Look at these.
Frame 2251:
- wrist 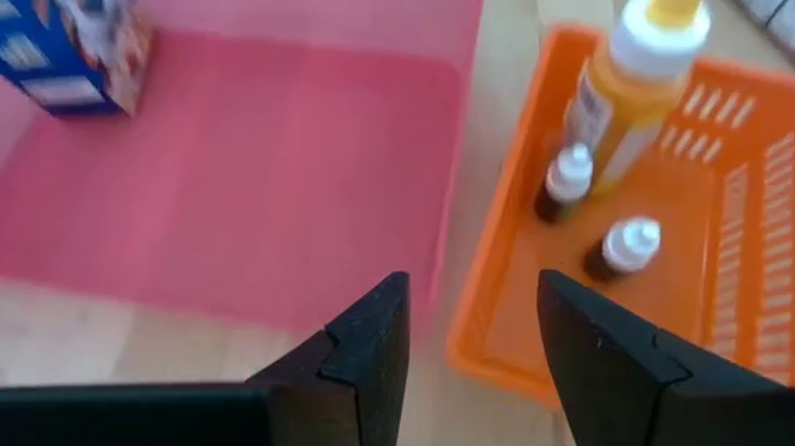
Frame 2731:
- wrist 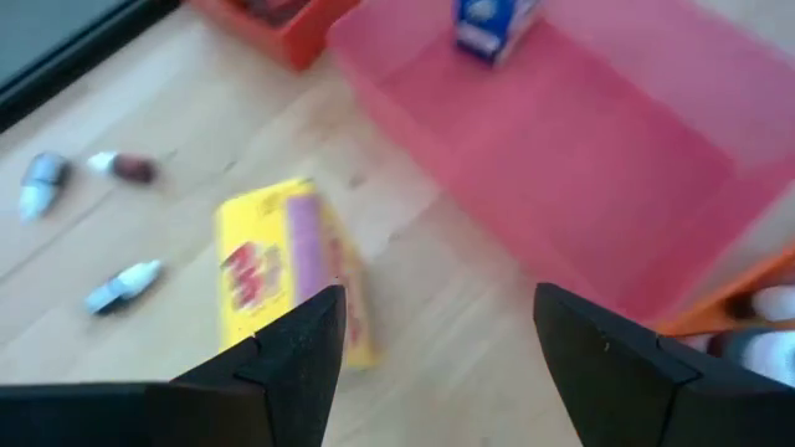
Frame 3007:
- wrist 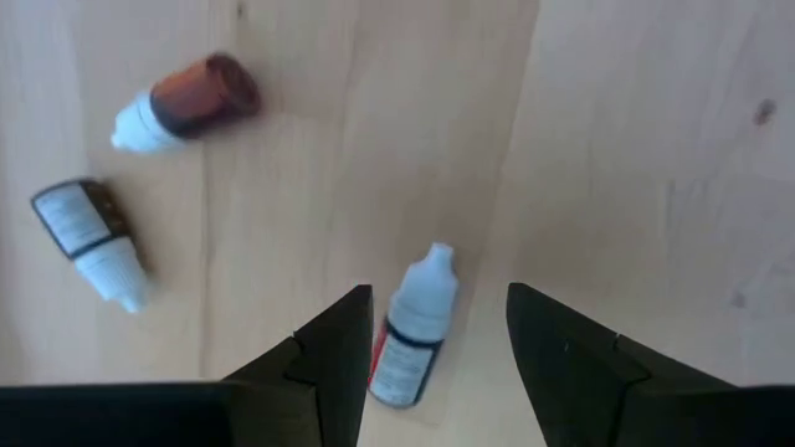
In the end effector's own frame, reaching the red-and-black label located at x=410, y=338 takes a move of 1cm to the left, 1cm down and 0cm back.
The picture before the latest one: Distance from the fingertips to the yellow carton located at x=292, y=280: 6cm.
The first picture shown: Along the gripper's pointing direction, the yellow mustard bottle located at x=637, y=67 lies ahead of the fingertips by 6cm.
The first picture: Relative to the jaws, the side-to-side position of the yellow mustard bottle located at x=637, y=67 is 6cm to the right.
